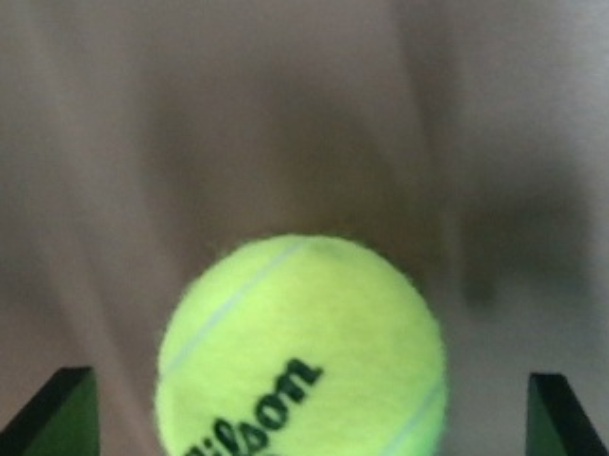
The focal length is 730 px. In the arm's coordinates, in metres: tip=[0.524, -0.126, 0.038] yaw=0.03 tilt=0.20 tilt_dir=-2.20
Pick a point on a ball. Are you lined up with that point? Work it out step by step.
Ball: pixel (303, 383)
Where the gripper would land: (319, 390)
Error right in the picture ~ 0.001 m
Error up in the picture ~ 0.017 m
Picture right, in the arm's axes = (cos(yaw), sin(yaw)) = (cos(0.03), sin(0.03)) = (1.000, 0.030)
Picture up, in the arm's axes = (-sin(yaw), cos(yaw)) = (-0.030, 1.000)
Move = error right * picture right + error up * picture up = 0.001 * (1.000, 0.030) + 0.017 * (-0.030, 1.000) = (0.000, 0.017) m
Goal = tip + move = (0.524, -0.126) + (0.000, 0.017) = (0.524, -0.109) m
Length of the move = sqrt(0.000**2 + 0.017**2) = 0.017 m
Lined up (within 0.02 m)? 0.017 < 0.02, so yes
